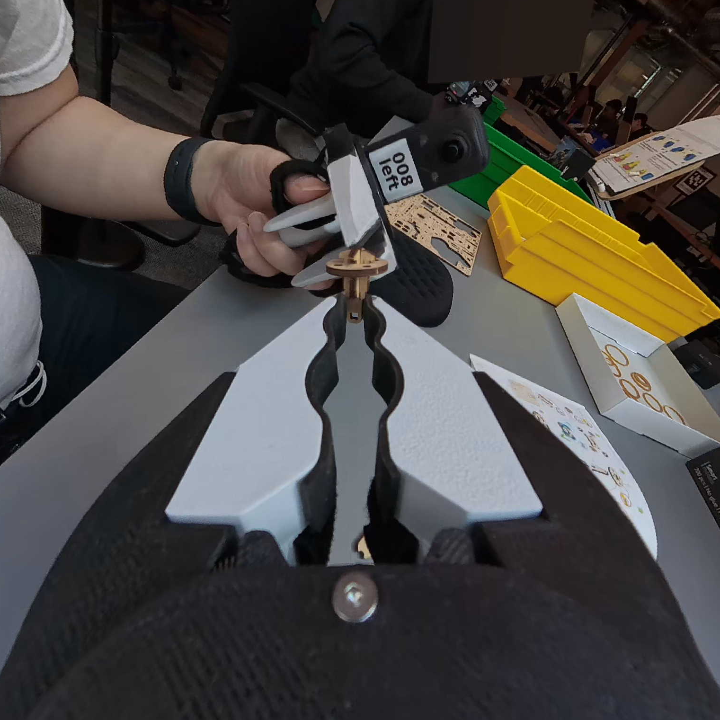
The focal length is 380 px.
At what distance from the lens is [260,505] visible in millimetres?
67

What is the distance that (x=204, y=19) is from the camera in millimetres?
2572

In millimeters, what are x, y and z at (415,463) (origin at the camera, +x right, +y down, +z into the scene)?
(11, 19, 74)

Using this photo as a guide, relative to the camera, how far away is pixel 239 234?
0.252 metres

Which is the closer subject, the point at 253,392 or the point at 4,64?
the point at 253,392

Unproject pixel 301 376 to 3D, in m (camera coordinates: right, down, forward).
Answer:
(-0.014, 0.003, 0.095)

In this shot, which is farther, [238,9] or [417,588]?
[238,9]

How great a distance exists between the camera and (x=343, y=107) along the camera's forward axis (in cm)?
96.2

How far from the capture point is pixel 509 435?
0.079m

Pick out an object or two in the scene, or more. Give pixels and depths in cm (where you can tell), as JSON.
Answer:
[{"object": "wooden flanged disc", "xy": [356, 265], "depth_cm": 14.1}, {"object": "wooden axle", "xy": [354, 294]}, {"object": "desk", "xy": [4, 491], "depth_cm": 15.7}]

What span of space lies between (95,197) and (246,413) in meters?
0.339

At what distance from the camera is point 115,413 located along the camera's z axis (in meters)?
0.192

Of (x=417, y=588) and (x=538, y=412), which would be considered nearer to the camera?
(x=417, y=588)

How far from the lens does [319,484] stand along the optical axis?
0.242 ft

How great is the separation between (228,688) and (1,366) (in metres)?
0.296

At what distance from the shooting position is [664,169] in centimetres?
96.4

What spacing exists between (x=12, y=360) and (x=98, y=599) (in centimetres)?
28.2

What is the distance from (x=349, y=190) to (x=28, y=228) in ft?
4.502
